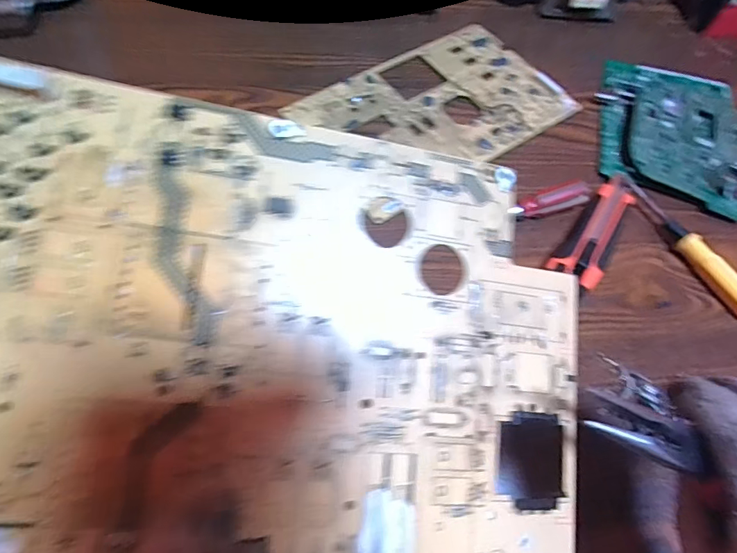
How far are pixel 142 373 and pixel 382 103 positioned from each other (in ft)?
1.221

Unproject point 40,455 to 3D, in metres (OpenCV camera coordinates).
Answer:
(-0.116, 0.063, 0.155)

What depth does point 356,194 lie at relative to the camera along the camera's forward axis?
0.198 m

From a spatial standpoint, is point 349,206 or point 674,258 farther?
point 674,258

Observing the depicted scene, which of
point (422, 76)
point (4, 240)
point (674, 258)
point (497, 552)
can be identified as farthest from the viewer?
point (422, 76)

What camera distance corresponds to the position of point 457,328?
7.91 inches

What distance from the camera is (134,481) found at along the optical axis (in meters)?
0.160

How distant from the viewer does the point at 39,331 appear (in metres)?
0.159

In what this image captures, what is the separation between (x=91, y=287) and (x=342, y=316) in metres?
0.098

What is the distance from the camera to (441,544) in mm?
184

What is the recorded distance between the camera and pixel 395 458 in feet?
0.608

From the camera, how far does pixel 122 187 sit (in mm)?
173

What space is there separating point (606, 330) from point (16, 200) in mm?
388

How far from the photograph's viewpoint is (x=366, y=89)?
1.505ft

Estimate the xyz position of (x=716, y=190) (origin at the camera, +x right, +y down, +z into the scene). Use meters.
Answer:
(0.333, -0.082, 0.418)

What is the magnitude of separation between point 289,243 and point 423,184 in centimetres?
7.0

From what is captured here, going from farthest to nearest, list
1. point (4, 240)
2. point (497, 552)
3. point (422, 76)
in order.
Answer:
point (422, 76)
point (497, 552)
point (4, 240)

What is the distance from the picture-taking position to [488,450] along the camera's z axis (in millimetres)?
196

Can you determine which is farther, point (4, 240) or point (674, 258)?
point (674, 258)

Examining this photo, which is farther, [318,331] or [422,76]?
[422,76]

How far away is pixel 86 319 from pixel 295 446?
0.093 metres

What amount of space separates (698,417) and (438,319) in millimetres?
116

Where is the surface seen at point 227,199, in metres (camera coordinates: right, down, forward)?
(-0.059, -0.032, 0.183)
